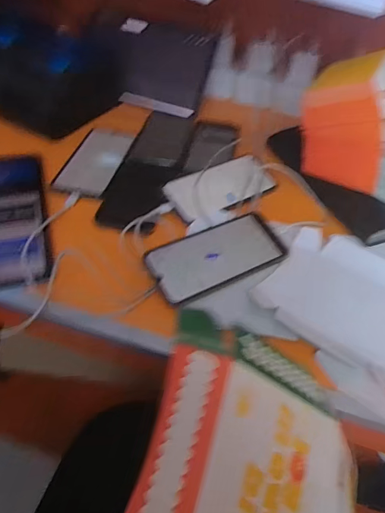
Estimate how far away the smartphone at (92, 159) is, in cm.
57.6
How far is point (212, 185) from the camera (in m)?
0.543
